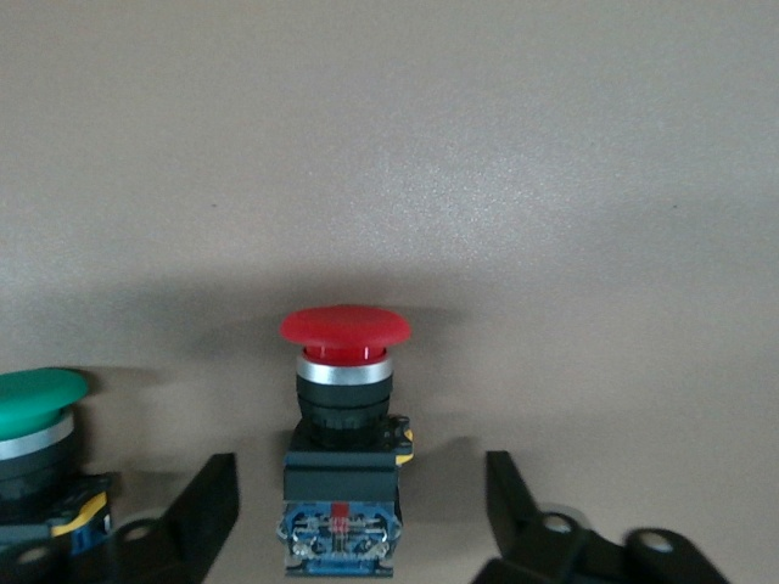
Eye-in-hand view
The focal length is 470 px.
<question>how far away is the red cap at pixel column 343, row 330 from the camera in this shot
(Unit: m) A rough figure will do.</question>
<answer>~0.14 meters.</answer>
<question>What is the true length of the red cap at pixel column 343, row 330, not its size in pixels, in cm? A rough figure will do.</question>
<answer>~4 centimeters.</answer>
